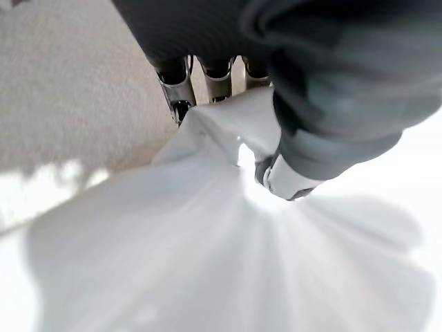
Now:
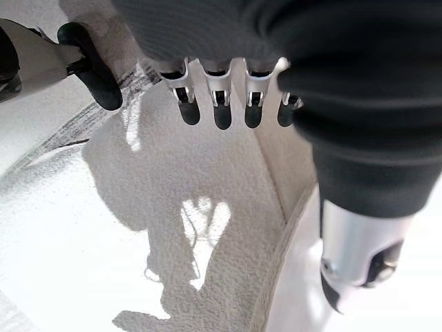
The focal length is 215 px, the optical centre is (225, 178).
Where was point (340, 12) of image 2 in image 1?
on the gripper
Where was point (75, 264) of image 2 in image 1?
out of view
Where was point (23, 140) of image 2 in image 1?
out of view
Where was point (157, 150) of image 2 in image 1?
out of view
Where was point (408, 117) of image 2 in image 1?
on the gripper
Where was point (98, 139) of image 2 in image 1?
out of view
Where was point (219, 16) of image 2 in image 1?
on the gripper
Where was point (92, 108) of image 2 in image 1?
out of view
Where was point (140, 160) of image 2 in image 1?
out of view
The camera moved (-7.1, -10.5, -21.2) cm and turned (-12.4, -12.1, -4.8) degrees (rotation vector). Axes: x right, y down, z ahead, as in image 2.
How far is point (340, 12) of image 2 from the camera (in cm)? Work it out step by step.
Same point in image 1: it moves with the camera, so can't triangulate
Depth by eye ≈ 4.7 cm
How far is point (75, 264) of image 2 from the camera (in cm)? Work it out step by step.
Same point in image 1: out of view, so can't triangulate
Depth by eye ≈ 36.6 cm
